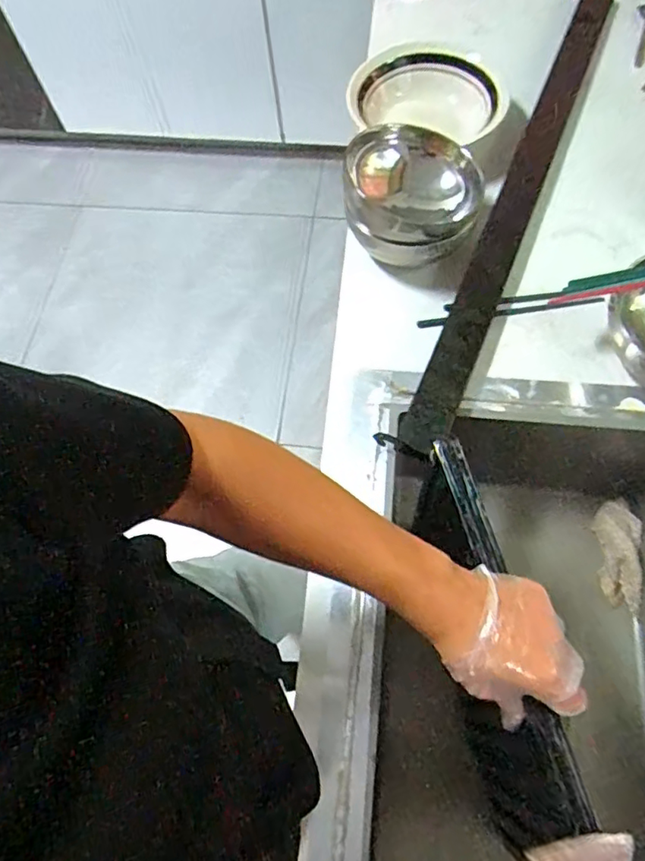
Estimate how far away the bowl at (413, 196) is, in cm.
72.5
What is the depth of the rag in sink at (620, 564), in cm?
78.3
